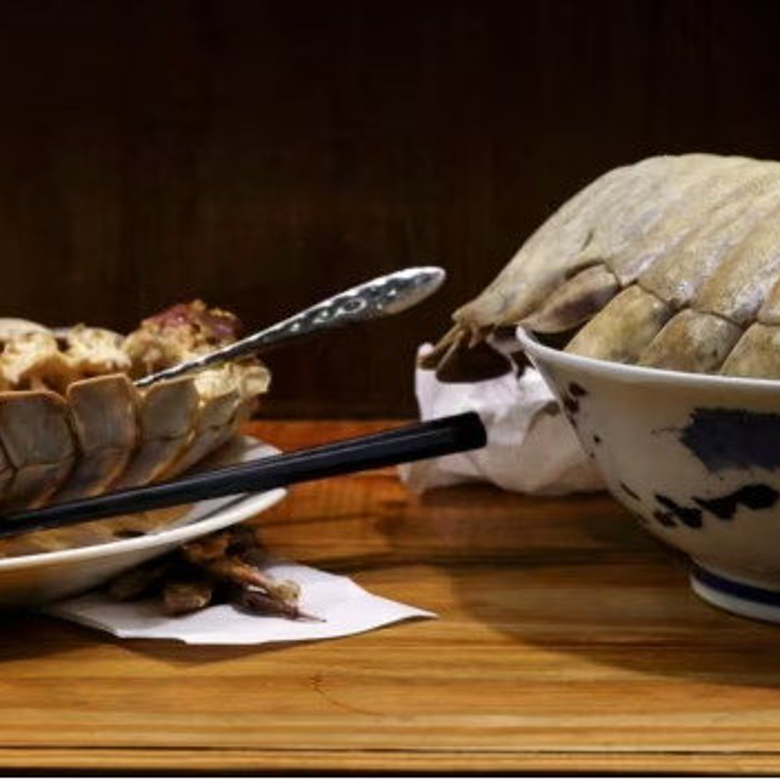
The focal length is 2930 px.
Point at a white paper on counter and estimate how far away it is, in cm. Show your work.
Location: (243, 627)
Opposite edges: (43, 612), (434, 612)
Span in pixels = 434 - 43 = 391 px
True span ≈ 11.0 cm
Distance = focal length * true span / span in pixels = 2930 * 11.0 / 391 = 82.4 cm
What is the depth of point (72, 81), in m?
1.106
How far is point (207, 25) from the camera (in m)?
1.102
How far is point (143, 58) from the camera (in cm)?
110.4
